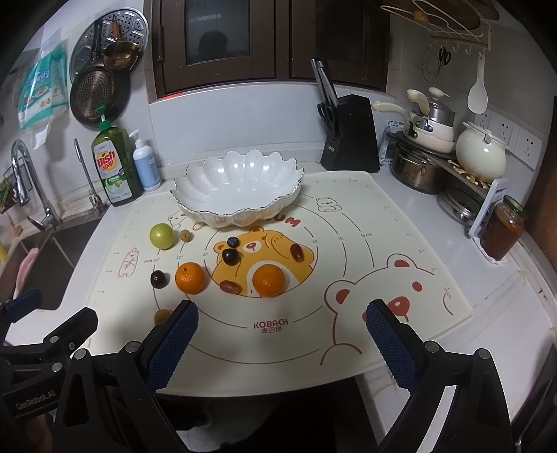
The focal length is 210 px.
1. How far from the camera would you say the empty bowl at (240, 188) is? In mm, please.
~510 millimetres.
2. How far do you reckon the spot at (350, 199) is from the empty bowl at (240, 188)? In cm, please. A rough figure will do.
~27 centimetres.
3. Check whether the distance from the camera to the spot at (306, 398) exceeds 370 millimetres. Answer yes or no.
No.
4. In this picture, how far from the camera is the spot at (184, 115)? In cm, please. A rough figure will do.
~48 centimetres.
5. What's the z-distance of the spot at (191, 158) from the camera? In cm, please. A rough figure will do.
~57 centimetres.
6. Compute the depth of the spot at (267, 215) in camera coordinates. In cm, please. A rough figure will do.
~38 centimetres.
